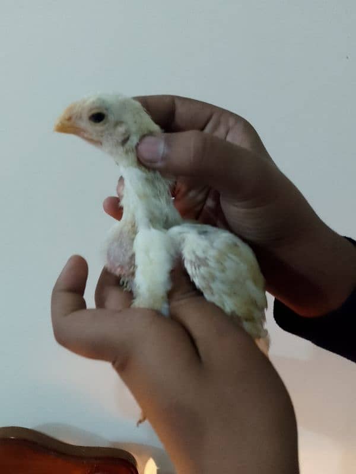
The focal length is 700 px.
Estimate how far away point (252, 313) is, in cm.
31.3
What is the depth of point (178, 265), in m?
0.32
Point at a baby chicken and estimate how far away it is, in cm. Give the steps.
Pixel: (163, 224)
Edge pixels: (76, 102), (264, 351)
Apparent size = √((264 - 76)² + (351 - 102)²) = 312 px
True size ≈ 14.5 cm
Distance from the camera = focal length · true size / apparent size = 700 · 14.5 / 312 = 32.5 cm
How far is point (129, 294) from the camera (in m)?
0.34
